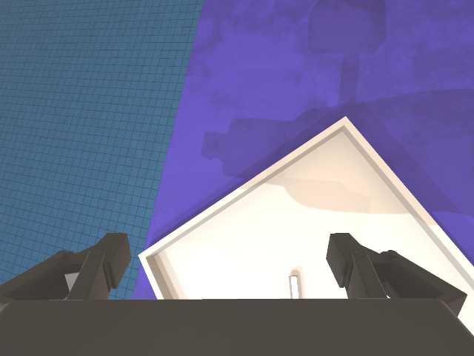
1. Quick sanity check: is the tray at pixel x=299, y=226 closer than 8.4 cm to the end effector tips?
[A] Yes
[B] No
B
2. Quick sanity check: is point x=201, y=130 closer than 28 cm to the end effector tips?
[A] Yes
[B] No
A
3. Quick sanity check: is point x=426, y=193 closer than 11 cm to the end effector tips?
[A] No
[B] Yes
A
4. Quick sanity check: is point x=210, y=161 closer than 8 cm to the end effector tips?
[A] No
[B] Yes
A
